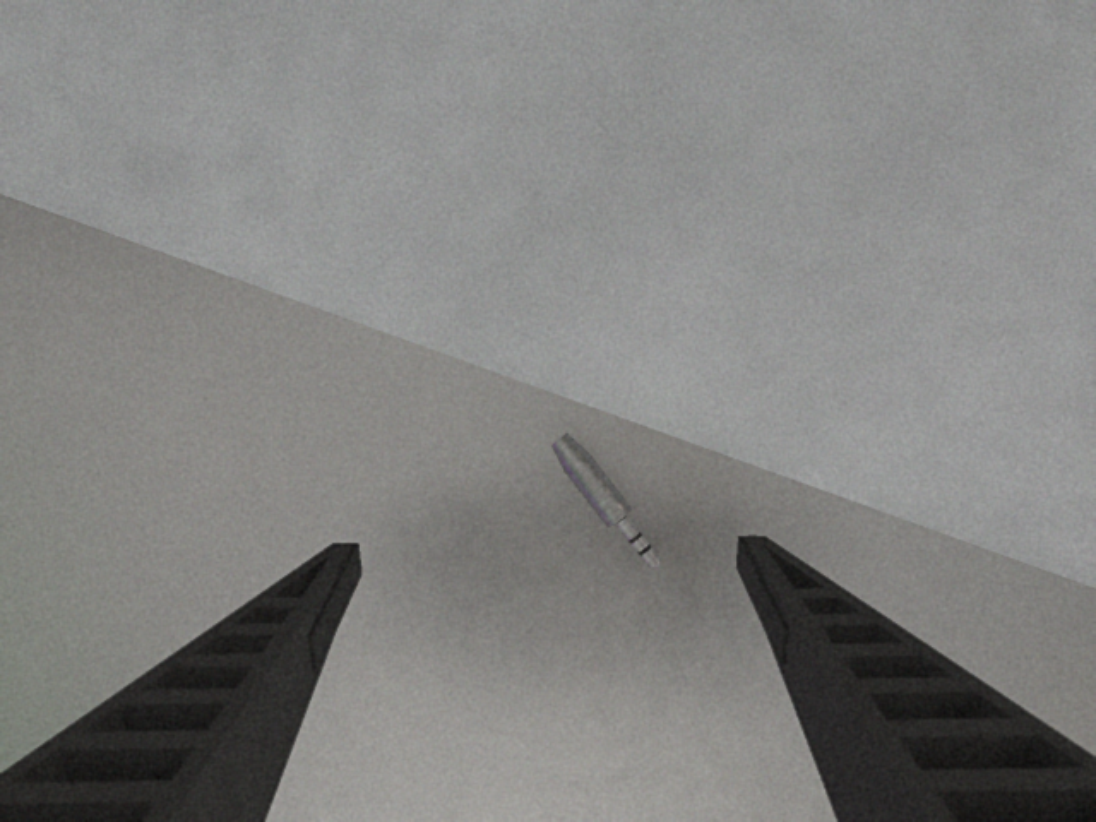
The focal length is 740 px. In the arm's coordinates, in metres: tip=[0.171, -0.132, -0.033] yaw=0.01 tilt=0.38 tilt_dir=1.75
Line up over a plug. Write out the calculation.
Plug: pixel (601, 494)
Spot straight below the gripper: (559, 533)
Error right in the image: about 0.011 m
Error up in the image: about 0.011 m
Image right, in the arm's axes = (cos(yaw), sin(yaw)) = (cos(0.01), sin(0.01)) = (1.000, 0.010)
Image up, in the arm's axes = (-sin(yaw), cos(yaw)) = (-0.010, 1.000)
Move = error right * image right + error up * image up = 0.011 * (1.000, 0.010) + 0.011 * (-0.010, 1.000) = (0.011, 0.011) m
Goal = tip + move = (0.171, -0.132) + (0.011, 0.011) = (0.182, -0.121) m
Length of the move = sqrt(0.011^2 + 0.011^2) = 0.016 m
Lined up already (within 0.02 m)? 0.016 < 0.02, so yes
